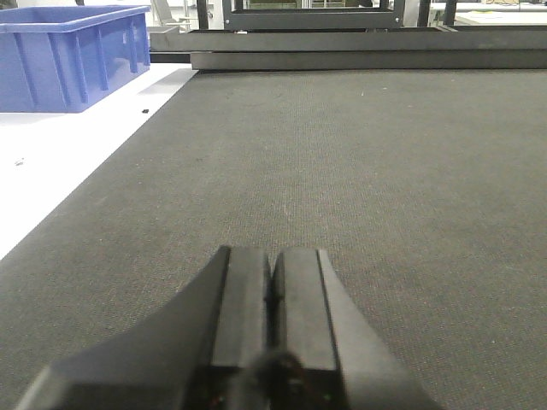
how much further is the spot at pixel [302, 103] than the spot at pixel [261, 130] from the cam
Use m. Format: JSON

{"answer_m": 0.129}

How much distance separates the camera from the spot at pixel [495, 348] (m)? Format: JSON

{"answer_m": 0.256}

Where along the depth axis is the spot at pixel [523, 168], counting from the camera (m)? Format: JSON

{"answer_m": 0.477}

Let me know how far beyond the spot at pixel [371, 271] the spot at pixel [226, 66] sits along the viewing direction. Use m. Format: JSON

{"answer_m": 0.715}

